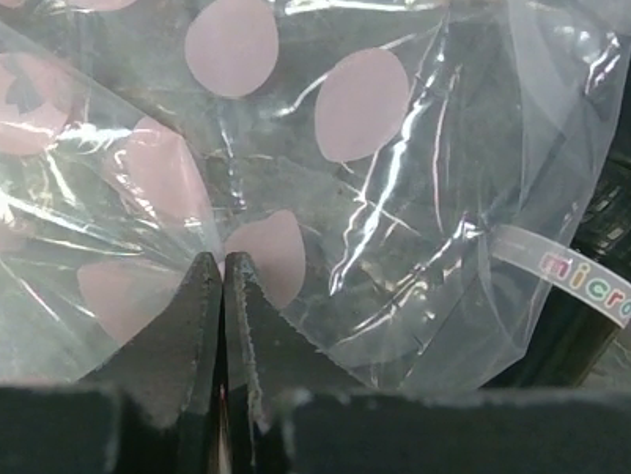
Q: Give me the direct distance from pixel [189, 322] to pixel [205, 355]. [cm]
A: 1.2 centimetres.
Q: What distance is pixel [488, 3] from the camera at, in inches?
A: 7.5 inches.
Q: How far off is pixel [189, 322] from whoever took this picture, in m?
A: 0.100 metres.
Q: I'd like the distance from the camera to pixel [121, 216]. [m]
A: 0.187 metres.
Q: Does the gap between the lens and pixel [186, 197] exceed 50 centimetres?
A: No.
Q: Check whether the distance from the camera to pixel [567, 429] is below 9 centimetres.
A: Yes.
